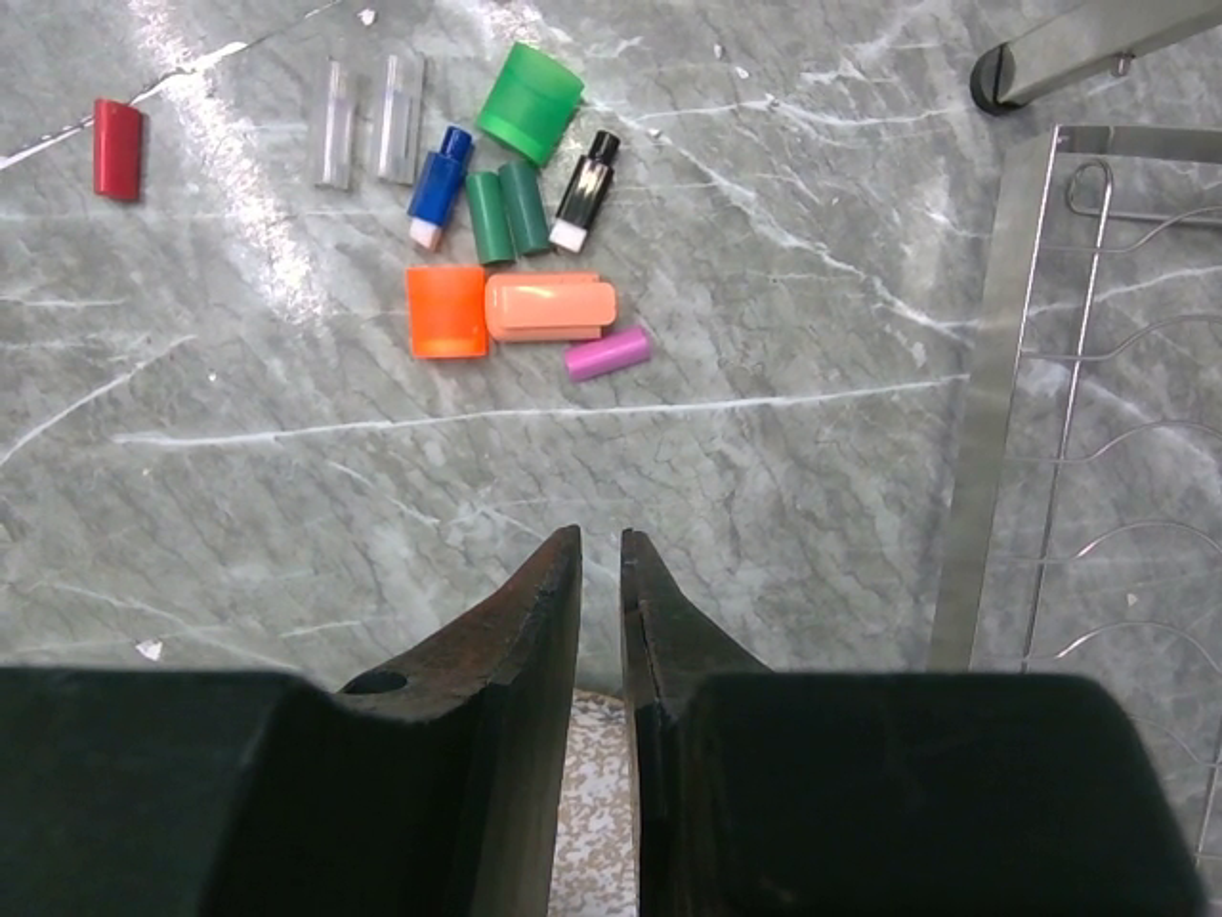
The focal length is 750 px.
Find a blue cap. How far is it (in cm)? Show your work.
Location: (443, 172)
Edge pixels: (425, 220), (460, 129)
Apparent size = sqrt((460 - 425)^2 + (220 - 129)^2) = 97 px
Physical size: about 3.3 cm
Depth = focal length * physical size / apparent size = 750 * 3.3 / 97 = 25.5 cm
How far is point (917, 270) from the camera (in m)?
0.28
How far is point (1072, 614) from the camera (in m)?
0.31
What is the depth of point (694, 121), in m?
0.27
